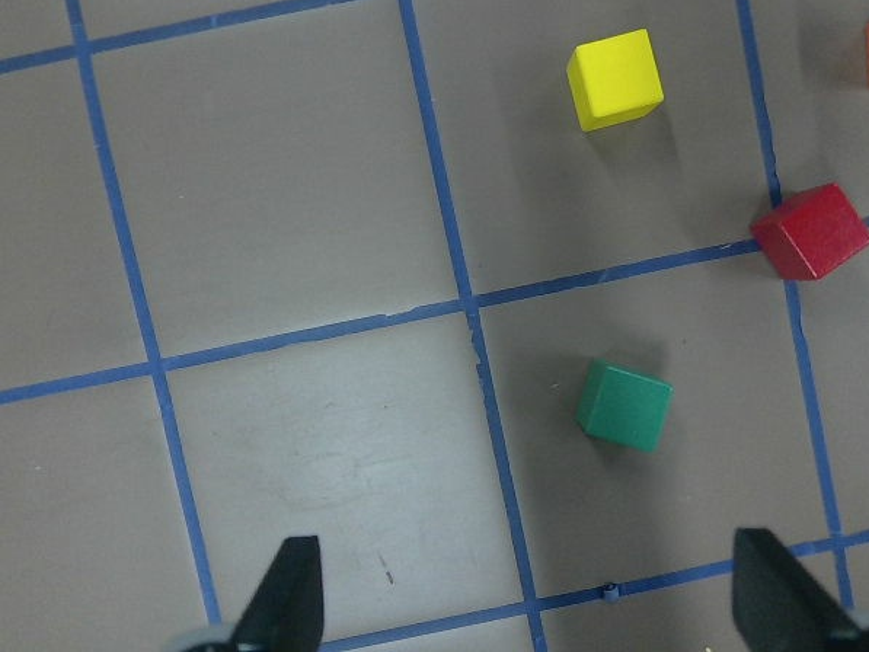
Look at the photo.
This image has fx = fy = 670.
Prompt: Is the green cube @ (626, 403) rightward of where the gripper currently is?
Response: Yes.

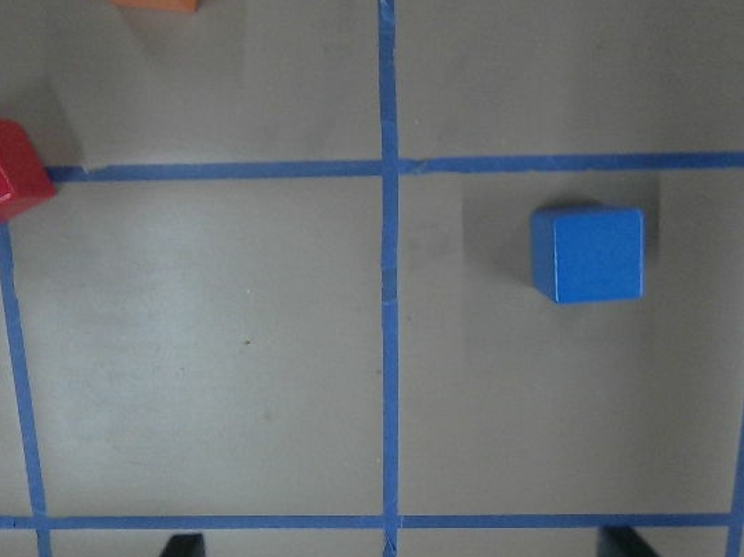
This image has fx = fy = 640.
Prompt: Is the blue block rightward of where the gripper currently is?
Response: Yes.

